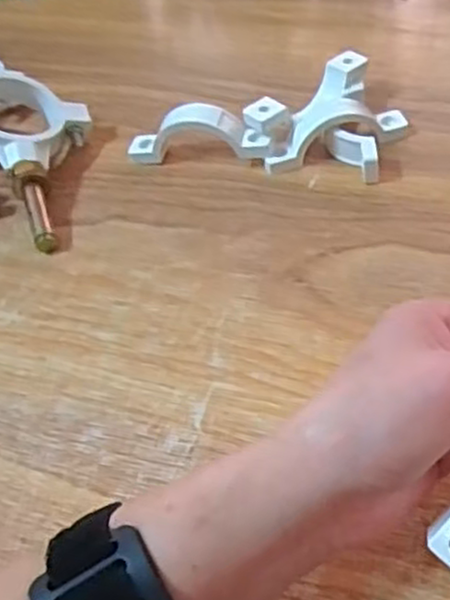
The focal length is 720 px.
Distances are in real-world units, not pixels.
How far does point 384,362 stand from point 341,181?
8.46 inches

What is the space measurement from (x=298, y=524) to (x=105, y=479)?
122mm

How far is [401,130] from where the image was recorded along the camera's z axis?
43.9 cm

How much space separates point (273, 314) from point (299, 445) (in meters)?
0.146

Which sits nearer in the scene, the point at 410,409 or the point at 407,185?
the point at 410,409

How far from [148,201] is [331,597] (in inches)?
10.29

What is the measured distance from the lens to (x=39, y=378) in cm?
36.1

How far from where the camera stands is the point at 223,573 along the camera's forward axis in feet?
0.709

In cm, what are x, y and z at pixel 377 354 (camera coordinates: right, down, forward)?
(4.9, 1.8, 22.9)

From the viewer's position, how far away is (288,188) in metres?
0.425

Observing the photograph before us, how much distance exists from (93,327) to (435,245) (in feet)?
0.597

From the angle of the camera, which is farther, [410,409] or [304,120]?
[304,120]

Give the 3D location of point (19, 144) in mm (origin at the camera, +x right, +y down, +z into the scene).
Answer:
(-118, -90, 451)

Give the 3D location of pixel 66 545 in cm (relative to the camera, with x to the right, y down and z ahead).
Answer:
(-5.0, 7.8, 23.3)

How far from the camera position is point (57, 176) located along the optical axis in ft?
1.529

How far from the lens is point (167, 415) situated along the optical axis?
33.2 centimetres

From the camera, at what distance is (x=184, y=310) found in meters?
0.371

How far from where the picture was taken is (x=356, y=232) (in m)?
0.391

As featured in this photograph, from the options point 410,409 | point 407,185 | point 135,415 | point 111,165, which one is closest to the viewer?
point 410,409

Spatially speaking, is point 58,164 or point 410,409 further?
point 58,164

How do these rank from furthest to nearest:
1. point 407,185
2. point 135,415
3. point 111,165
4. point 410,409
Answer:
point 111,165
point 407,185
point 135,415
point 410,409

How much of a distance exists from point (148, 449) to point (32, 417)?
6.1 centimetres

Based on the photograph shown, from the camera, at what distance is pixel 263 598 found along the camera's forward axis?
0.230 m
